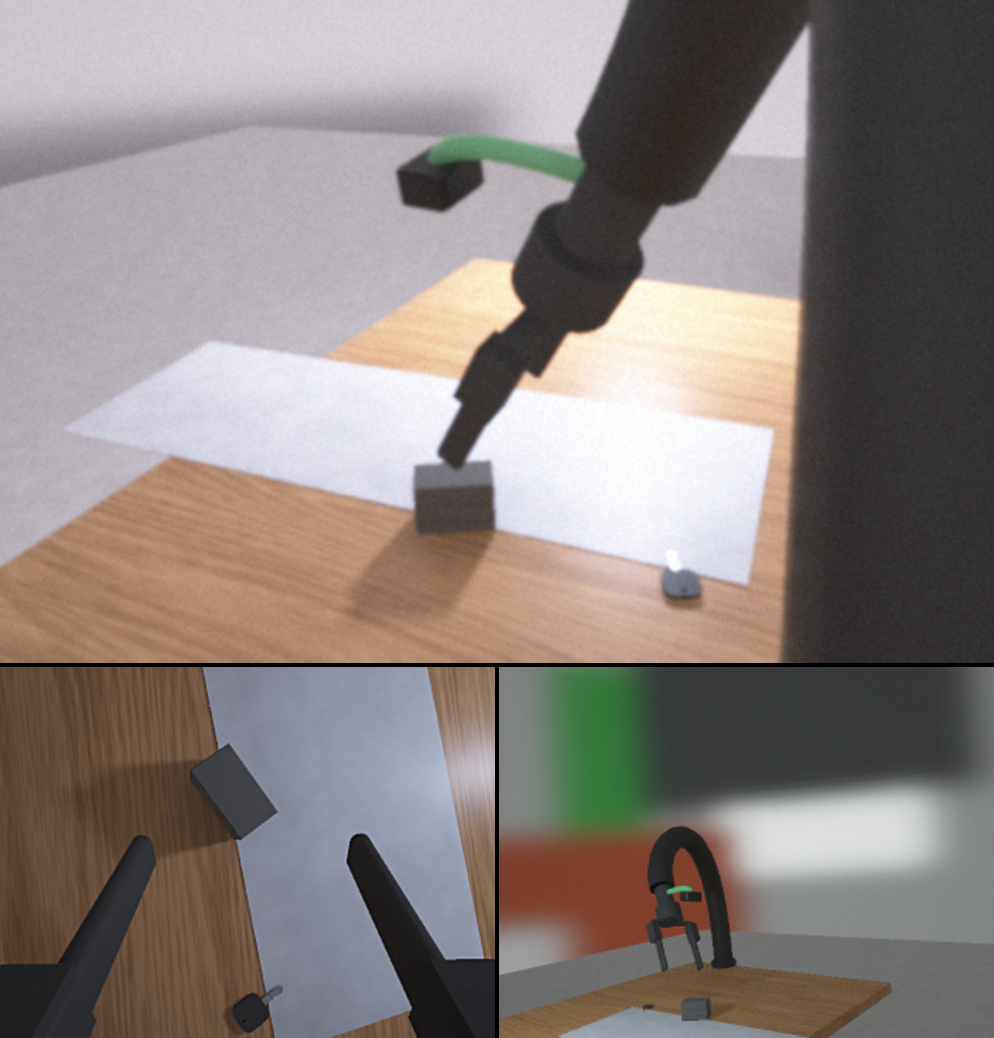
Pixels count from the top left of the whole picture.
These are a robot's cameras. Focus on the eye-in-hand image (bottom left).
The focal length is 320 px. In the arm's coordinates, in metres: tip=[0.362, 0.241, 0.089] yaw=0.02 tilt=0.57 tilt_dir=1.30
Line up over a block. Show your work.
Block: at (232, 792)
Spot straight below the gripper: (227, 845)
Gap right in the image ~ -0.001 m
Gap up in the image ~ 0.040 m
Image right, in the arm's axes = (cos(yaw), sin(yaw)) = (cos(0.02), sin(0.02)) = (1.000, 0.020)
Image up, in the arm's axes = (-sin(yaw), cos(yaw)) = (-0.020, 1.000)
Move = gap right * image right + gap up * image up = -0.001 * (1.000, 0.020) + 0.040 * (-0.020, 1.000) = (-0.002, 0.040) m
Goal = tip + move = (0.362, 0.241) + (-0.002, 0.040) = (0.360, 0.281) m
Distance to move = sqrt((-0.002)**2 + 0.040**2) = 0.040 m
Already lined up (within 0.02 m)? 0.040 >= 0.02, so no
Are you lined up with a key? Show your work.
Key: at (253, 1010)
Spot straight below the gripper: (227, 845)
Gap right in the image ~ 0.020 m
Gap up in the image ~ -0.136 m
Image right, in the arm's axes = (cos(yaw), sin(yaw)) = (cos(0.02), sin(0.02)) = (1.000, 0.020)
Image up, in the arm's axes = (-sin(yaw), cos(yaw)) = (-0.020, 1.000)
Move = gap right * image right + gap up * image up = 0.020 * (1.000, 0.020) + (-0.136) * (-0.020, 1.000) = (0.023, -0.136) m
Goal = tip + move = (0.362, 0.241) + (0.023, -0.136) = (0.385, 0.105) m
Distance to move = sqrt(0.023**2 + (-0.136)**2) = 0.138 m
Lined up (within 0.02 m)? 0.138 >= 0.02, so no
